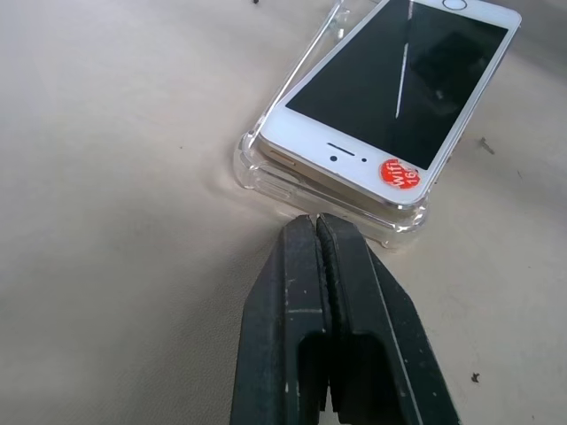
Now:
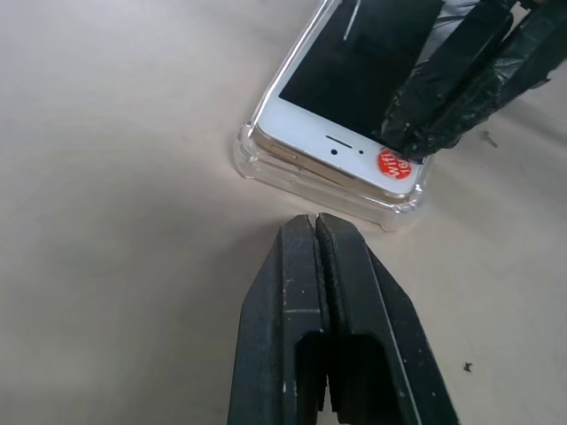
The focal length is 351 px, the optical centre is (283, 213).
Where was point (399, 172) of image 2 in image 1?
[404, 181]
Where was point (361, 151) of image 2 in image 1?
[363, 159]
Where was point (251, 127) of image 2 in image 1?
[253, 136]
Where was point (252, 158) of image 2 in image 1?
[252, 167]
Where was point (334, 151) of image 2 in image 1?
[334, 158]
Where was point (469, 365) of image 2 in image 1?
[476, 375]
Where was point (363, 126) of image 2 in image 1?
[365, 133]
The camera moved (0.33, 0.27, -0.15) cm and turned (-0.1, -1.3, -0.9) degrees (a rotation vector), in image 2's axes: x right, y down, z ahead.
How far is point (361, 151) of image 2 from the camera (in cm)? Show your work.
Match in image 1: (363, 159)
Lens distortion: small
Corrected for the turn = (363, 159) rotated by (0.1, 1.3, 0.9) degrees = (372, 159)
Parallax in x = 372 - 361 = 11 px
Pixels from centre = 372 - 283 = 89 px
Depth = (focal length * move right - pixels from centre * move ahead) / parallax = (351 * 0.33 - 89 * (-0.15)) / 11 = (115.83 - (-13.35)) / 11 = 129.18 / 11 = 11.7 cm
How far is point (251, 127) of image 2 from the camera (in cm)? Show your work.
Match in image 1: (253, 136)
Lens distortion: small
Corrected for the turn = (253, 136) rotated by (0.1, 1.3, 0.9) degrees = (262, 135)
Parallax in x = 262 - 251 = 11 px
Pixels from centre = 262 - 283 = -21 px
Depth = (focal length * move right - pixels from centre * move ahead) / parallax = (351 * 0.33 - (-21) * (-0.15)) / 11 = (115.83 - 3.15) / 11 = 112.68 / 11 = 10.2 cm
